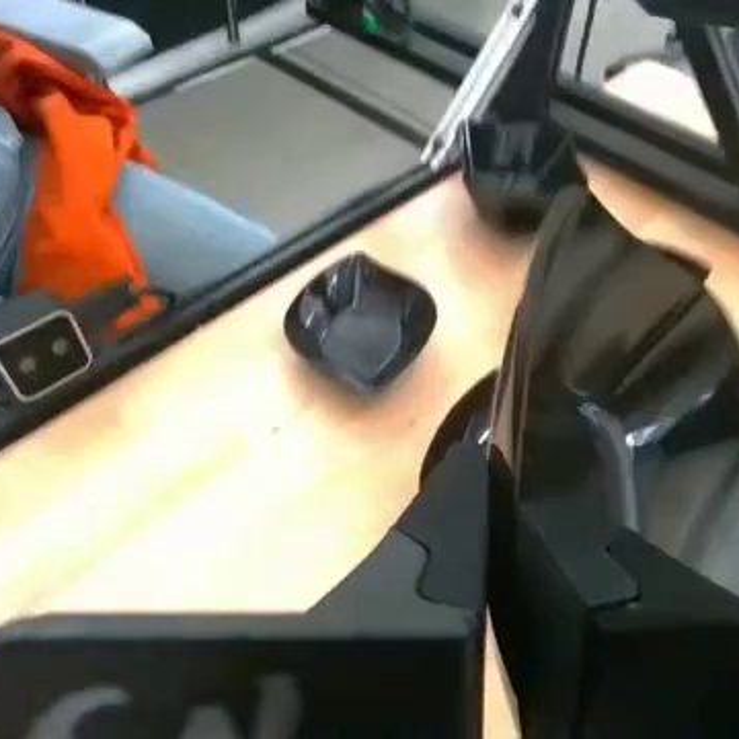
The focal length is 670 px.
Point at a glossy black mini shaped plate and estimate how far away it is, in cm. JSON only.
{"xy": [360, 319], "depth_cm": 40.2}
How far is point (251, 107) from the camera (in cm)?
217.4
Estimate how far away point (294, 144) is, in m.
2.042
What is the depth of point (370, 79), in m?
2.340
